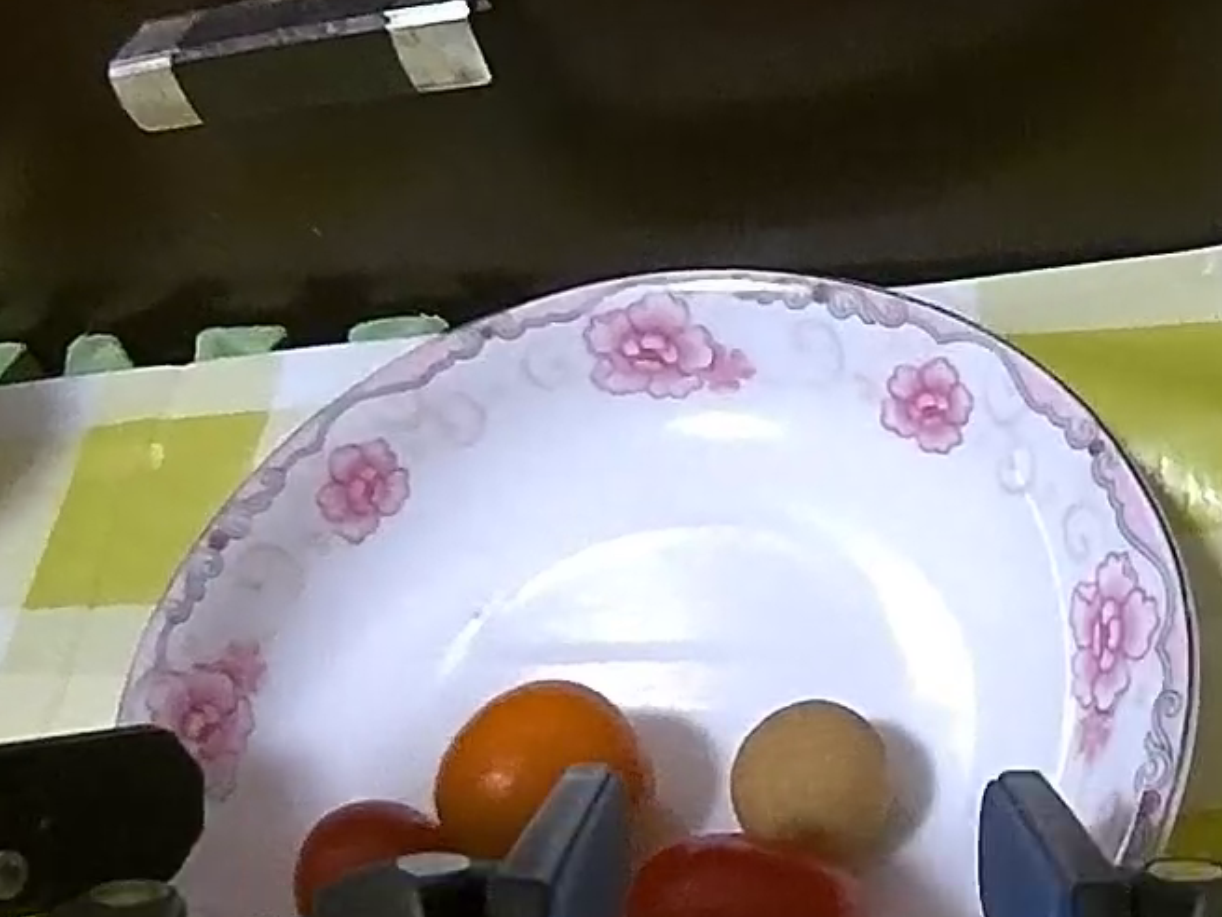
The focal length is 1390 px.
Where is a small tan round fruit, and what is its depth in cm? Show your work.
Location: (811, 770)
Edges: (736, 758), (891, 791)
Apparent size = √((891 − 736)² + (791 − 758)²) = 158 px
Real size ≈ 2.4 cm
Distance = focal length × real size / apparent size = 1390 × 2.4 / 158 = 21.1 cm
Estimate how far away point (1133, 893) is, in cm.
10.2
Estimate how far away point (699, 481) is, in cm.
27.0
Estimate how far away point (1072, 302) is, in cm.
29.3
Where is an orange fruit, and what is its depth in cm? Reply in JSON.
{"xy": [511, 753], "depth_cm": 20.8}
